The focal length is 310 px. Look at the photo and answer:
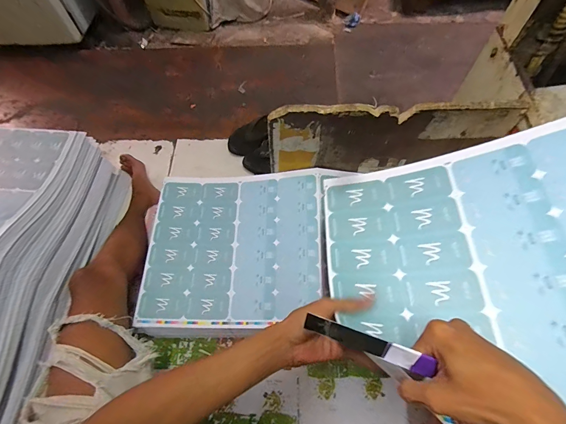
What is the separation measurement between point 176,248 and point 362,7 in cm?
141.2

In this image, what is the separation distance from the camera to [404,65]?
1264 millimetres

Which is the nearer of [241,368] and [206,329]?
[241,368]

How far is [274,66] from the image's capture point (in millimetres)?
1362

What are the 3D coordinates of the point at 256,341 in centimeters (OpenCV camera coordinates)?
(-3.2, 15.8, 37.5)

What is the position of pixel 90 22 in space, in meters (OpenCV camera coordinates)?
(-0.865, -0.851, 1.385)

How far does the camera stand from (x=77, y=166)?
837 millimetres

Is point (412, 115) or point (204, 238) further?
point (204, 238)

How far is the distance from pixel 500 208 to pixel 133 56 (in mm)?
1624

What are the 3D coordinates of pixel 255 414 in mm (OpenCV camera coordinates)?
(-60, 446, 676)

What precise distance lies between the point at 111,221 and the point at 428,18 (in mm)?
1655

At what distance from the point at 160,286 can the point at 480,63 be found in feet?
3.013

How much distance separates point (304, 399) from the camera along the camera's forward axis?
2.262ft

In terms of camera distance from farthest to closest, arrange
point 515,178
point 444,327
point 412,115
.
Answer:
point 412,115 > point 515,178 > point 444,327

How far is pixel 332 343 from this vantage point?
16.07 inches

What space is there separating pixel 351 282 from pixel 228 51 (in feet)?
4.047

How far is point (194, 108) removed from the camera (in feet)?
4.105

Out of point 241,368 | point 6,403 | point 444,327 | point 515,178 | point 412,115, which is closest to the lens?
point 444,327

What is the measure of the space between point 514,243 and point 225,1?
1475mm

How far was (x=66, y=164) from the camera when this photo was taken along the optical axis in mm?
808

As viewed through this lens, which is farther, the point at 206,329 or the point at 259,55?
the point at 259,55

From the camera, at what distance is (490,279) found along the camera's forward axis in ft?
1.294

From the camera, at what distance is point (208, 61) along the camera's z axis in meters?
1.312
